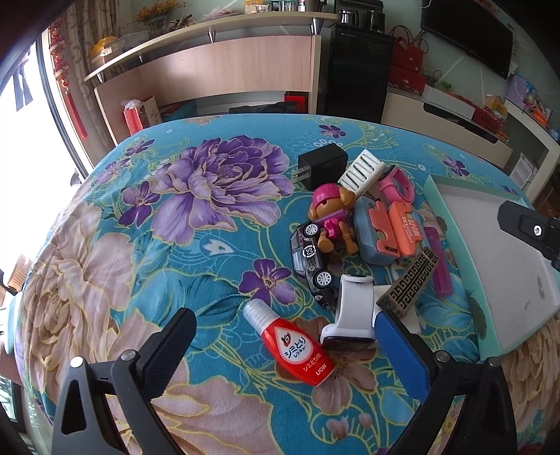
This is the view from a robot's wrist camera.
Compare the depth of the point at (222, 371) and the point at (126, 135); which is closer to the camera? point at (222, 371)
Compare the depth of the point at (231, 190) and the point at (141, 354); which is closer to the camera? point at (141, 354)
Compare the depth of the point at (282, 108) and the point at (298, 410); which is closer to the camera? point at (298, 410)
